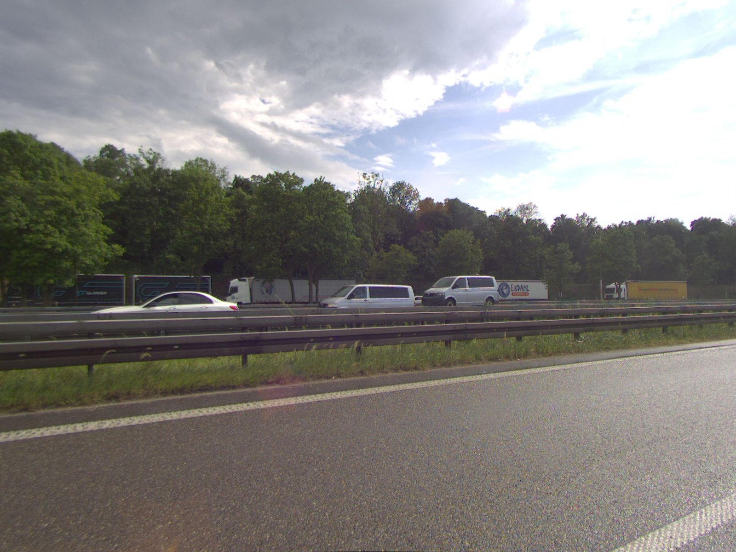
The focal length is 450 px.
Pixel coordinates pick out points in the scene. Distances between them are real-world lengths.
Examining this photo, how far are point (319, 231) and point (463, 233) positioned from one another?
56.9 feet

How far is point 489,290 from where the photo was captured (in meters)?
26.7

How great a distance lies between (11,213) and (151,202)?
30.1 m

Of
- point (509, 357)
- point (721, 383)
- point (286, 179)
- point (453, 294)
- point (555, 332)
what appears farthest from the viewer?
point (286, 179)

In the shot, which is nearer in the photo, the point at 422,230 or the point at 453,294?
the point at 453,294

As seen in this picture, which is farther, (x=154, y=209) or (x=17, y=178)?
(x=154, y=209)

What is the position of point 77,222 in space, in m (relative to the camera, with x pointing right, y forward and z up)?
(-19.02, 30.03, 3.36)

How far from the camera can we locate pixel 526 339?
9.25 m

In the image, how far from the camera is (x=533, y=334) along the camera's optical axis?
10112 mm

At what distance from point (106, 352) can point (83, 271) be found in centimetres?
3124

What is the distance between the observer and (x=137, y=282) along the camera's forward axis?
160ft

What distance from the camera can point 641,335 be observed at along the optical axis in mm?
11426

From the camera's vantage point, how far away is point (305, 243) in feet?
126

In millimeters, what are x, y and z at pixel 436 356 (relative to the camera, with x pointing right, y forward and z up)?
(1213, 7989, -1377)

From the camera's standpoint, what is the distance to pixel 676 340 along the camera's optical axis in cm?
1149

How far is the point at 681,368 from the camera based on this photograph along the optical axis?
304 inches

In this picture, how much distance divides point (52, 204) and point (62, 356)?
29370mm

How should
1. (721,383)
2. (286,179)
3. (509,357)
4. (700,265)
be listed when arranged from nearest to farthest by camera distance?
(721,383), (509,357), (286,179), (700,265)

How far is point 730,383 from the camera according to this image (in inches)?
259

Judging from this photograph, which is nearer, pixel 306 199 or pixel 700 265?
pixel 306 199

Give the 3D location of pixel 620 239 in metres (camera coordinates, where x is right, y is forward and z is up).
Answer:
(33.74, 59.88, 4.71)

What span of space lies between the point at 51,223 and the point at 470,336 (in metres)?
31.1

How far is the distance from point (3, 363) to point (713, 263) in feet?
274
